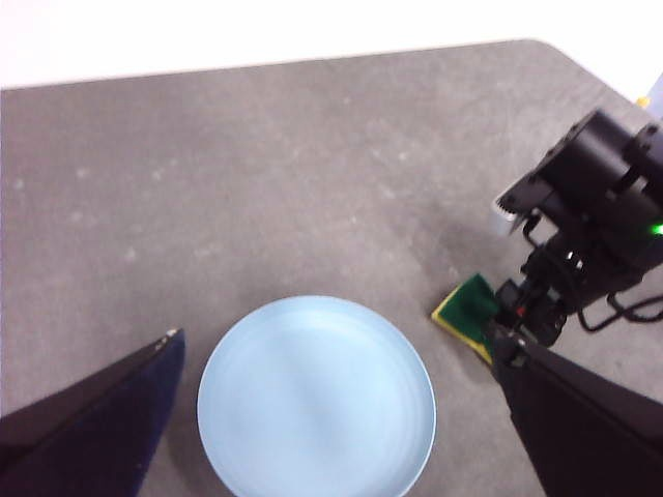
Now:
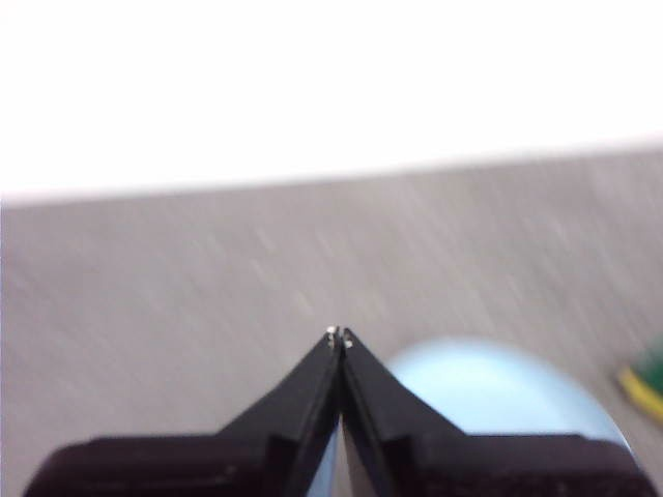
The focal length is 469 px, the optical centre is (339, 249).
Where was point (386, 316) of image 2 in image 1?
[222, 262]
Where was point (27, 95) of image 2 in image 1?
out of view
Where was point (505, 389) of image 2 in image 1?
[332, 334]
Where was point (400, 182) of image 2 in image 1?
[238, 82]
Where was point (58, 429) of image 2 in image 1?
out of view
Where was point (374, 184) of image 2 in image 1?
[208, 85]
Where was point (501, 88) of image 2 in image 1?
out of view
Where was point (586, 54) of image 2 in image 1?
out of view
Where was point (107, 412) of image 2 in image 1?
out of view
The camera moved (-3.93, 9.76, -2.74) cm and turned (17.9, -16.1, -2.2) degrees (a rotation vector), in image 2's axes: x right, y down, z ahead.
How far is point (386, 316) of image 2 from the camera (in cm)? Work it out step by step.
Match in image 1: (222, 262)
Lens distortion: small
With the camera's turn undone = (222, 262) rotated by (-17.9, 16.1, 2.2) degrees = (351, 411)
Shift in y = 411 - 316 = 95 px
Pixels from centre = 411 - 249 = 162 px
Depth = (focal length * move down - pixels from centre * move ahead) / shift = (469 * 9.76 - 162 * (-2.74)) / 95 = (4577.44 - (-443.88)) / 95 = 5021.32 / 95 = 52.9 cm
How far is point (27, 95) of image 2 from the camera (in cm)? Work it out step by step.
Match in image 1: out of view, so can't triangulate
Depth by eye ~ 65.5 cm
